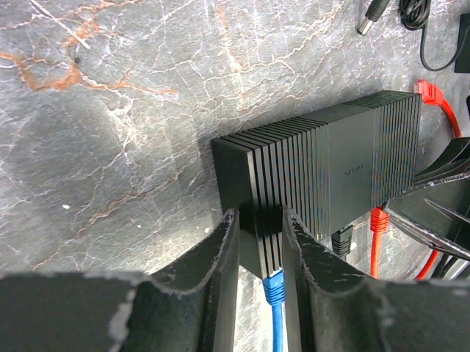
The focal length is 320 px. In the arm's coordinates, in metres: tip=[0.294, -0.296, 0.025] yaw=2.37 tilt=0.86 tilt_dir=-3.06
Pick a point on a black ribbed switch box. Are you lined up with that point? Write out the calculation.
Black ribbed switch box: pixel (321, 163)
Spot straight below the gripper: (260, 216)
Offset right in the image ≈ 0.033 m
Offset up in the image ≈ 0.022 m
Image right, in the arm's axes = (cos(yaw), sin(yaw)) = (cos(2.37), sin(2.37)) = (-0.717, 0.697)
Image up, in the arm's axes = (-sin(yaw), cos(yaw)) = (-0.697, -0.717)
Move = offset right × image right + offset up × image up = 0.033 × (-0.717, 0.697) + 0.022 × (-0.697, -0.717) = (-0.039, 0.007) m
Goal = tip + move = (0.294, -0.296) + (-0.039, 0.007) = (0.255, -0.289) m
Distance to move = √((-0.039)² + 0.007²) = 0.040 m
Lined up (within 0.02 m)? 0.040 ≥ 0.02, so no
